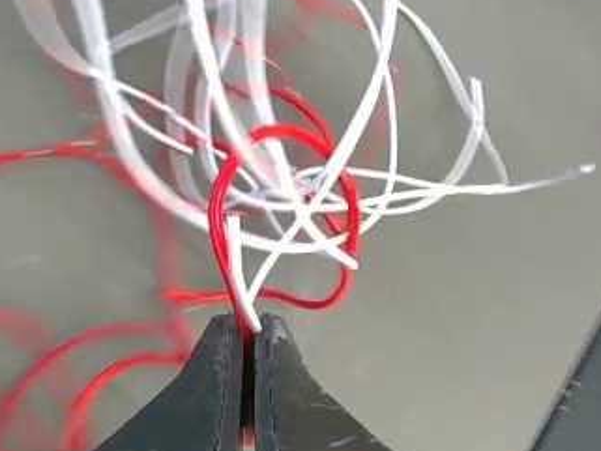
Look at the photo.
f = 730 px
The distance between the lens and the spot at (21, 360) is 22.3cm.
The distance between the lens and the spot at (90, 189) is 24.7cm.
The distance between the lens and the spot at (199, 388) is 10.1cm.
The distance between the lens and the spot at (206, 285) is 25.3cm.
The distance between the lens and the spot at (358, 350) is 26.7cm.
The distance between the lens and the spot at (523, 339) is 29.5cm.
